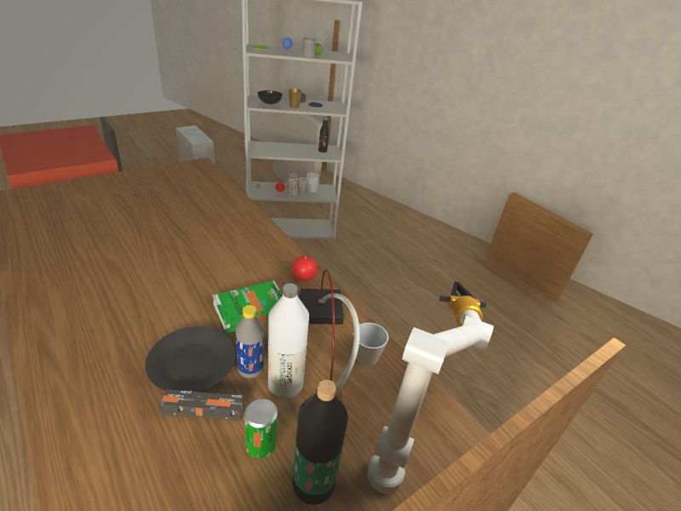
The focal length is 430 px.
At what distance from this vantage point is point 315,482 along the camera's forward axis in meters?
0.808

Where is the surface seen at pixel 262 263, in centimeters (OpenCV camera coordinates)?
(-26.3, 2.7, 146.7)

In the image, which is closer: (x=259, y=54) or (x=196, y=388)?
(x=196, y=388)

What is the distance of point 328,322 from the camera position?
4.134ft

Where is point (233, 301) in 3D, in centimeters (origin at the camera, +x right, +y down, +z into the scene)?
(-30.9, 13.2, 125.8)

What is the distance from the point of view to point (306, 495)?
2.763ft

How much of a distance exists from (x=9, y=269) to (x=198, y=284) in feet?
1.845

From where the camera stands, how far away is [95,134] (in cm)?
214.0

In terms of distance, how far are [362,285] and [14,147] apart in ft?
6.341

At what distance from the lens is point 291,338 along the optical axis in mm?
932

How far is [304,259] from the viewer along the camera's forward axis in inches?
54.42

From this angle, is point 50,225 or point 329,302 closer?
point 329,302

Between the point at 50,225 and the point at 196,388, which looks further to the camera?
the point at 50,225

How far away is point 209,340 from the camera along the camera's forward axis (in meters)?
1.159

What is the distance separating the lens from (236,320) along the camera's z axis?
1.196 m

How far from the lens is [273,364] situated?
99.3 centimetres

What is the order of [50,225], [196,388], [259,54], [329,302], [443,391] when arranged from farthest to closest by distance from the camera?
[259,54] → [50,225] → [329,302] → [443,391] → [196,388]

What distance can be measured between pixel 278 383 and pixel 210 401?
0.156 m

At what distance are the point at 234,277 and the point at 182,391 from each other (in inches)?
18.46

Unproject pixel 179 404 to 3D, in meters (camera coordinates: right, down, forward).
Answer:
(-0.358, 0.330, 0.965)

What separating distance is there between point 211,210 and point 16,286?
0.675m

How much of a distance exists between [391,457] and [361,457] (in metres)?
0.141

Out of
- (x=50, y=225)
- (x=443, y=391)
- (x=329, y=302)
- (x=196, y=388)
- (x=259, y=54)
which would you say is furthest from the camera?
(x=259, y=54)
